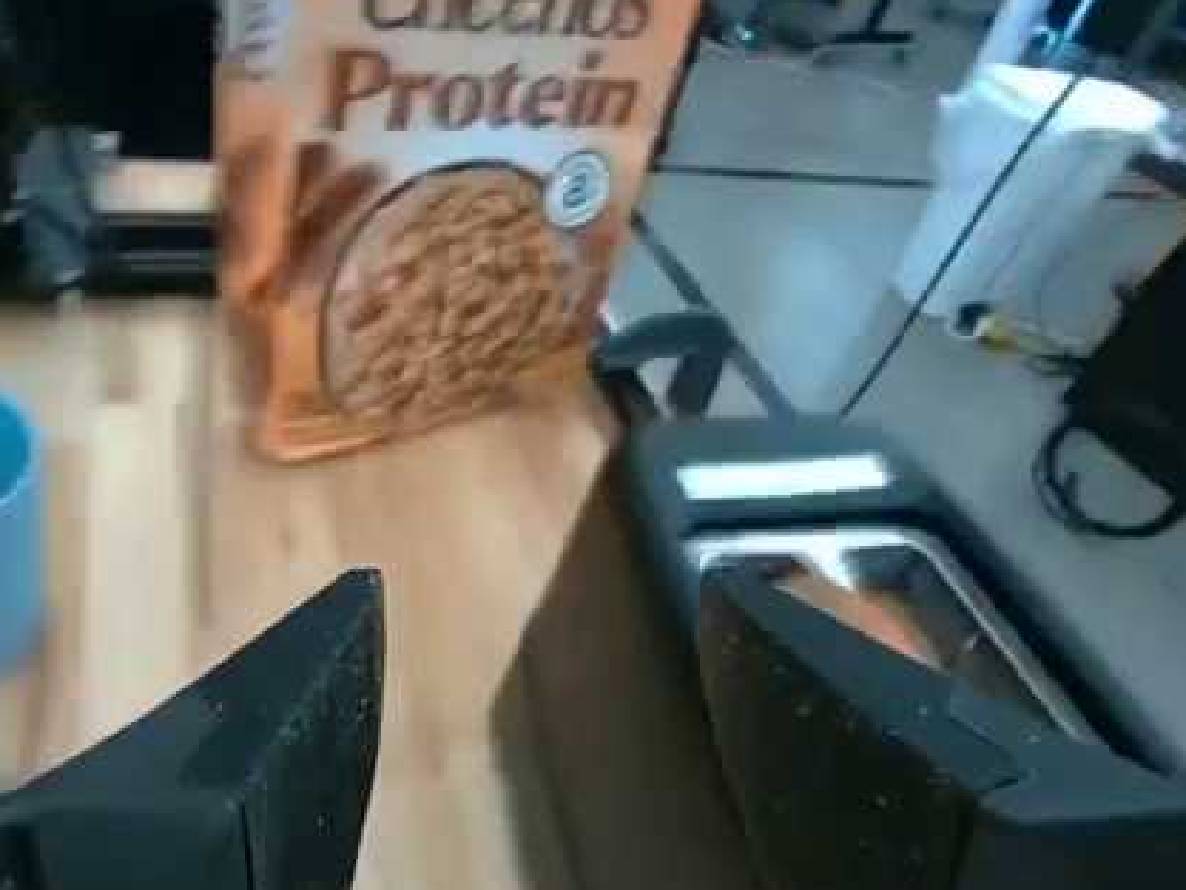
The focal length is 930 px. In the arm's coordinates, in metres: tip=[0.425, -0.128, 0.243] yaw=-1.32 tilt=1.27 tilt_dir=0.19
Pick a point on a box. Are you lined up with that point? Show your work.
Box: at (450, 55)
Going straight down, the gripper lands: below the picture
Offset right in the picture ~ -0.012 m
Offset up in the picture ~ 0.321 m
Picture right, in the arm's axes = (cos(yaw), sin(yaw)) = (cos(-1.32), sin(-1.32)) = (0.248, -0.969)
Picture up, in the arm's axes = (-sin(yaw), cos(yaw)) = (0.969, 0.248)
Move = offset right * picture right + offset up * picture up = -0.012 * (0.248, -0.969) + 0.321 * (0.969, 0.248) = (0.308, 0.091) m
Target = tip + move = (0.425, -0.128) + (0.308, 0.091) = (0.733, -0.037) m
Distance to move = sqrt(0.308**2 + 0.091**2) = 0.321 m
Lined up (within 0.02 m)? 0.321 >= 0.02, so no
